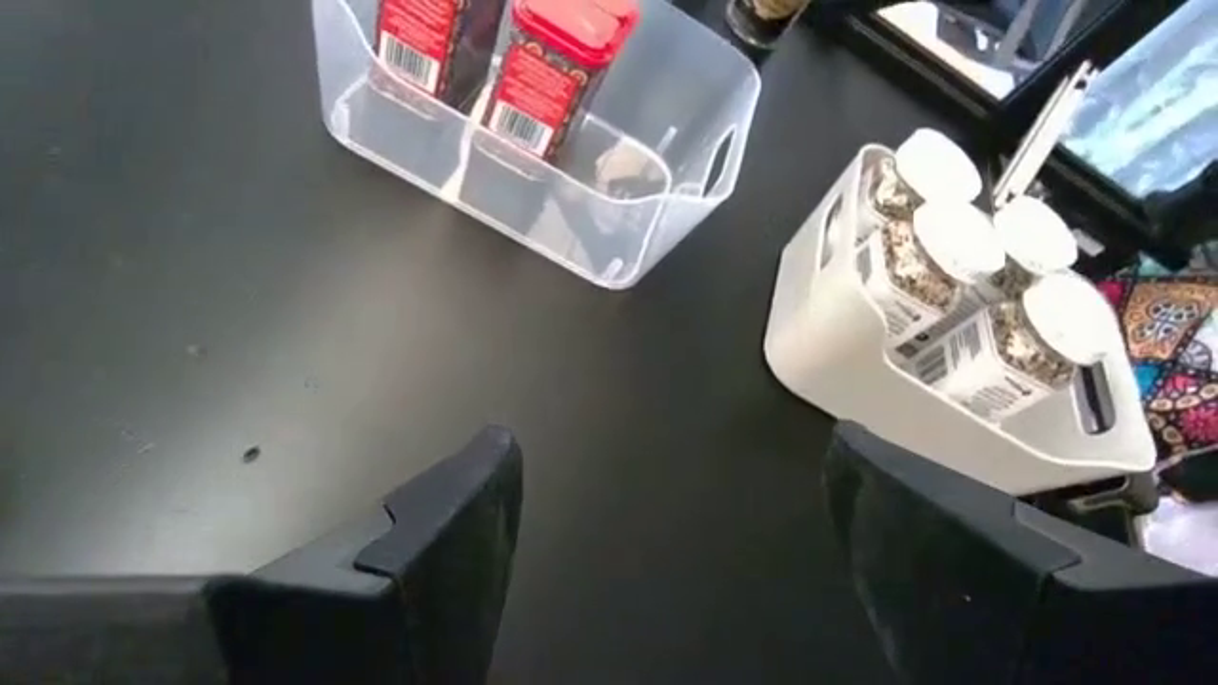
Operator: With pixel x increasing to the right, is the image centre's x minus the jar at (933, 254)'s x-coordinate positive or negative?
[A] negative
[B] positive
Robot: A
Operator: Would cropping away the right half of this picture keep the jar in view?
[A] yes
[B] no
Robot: B
